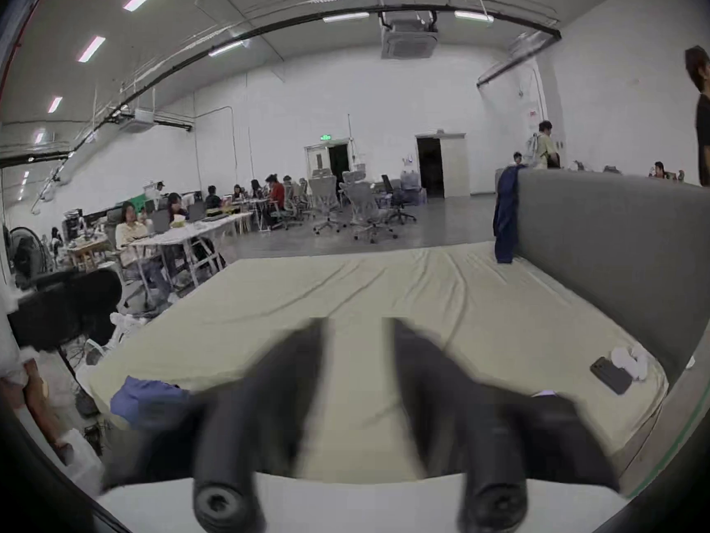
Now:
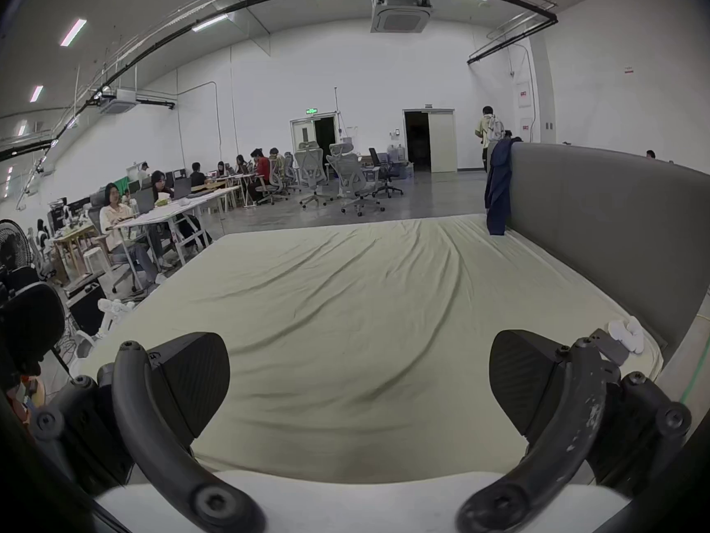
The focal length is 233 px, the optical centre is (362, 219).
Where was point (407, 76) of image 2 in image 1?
[418, 102]
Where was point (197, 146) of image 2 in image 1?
[213, 169]
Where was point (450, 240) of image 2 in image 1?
[457, 270]
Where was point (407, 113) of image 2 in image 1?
[419, 139]
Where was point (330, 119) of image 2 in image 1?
[344, 146]
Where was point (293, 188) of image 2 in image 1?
[307, 214]
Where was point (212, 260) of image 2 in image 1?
[225, 285]
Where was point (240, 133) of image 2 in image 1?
[256, 158]
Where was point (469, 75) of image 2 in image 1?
[479, 98]
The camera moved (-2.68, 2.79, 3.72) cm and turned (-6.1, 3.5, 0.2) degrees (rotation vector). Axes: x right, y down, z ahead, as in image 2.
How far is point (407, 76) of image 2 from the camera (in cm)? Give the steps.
Match in image 1: (418, 102)
Lens distortion: too large to triangulate
Depth by eye ≈ 633.4 cm
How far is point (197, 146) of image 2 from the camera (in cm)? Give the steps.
Match in image 1: (213, 169)
Lens distortion: too large to triangulate
Depth by eye ≈ 677.1 cm
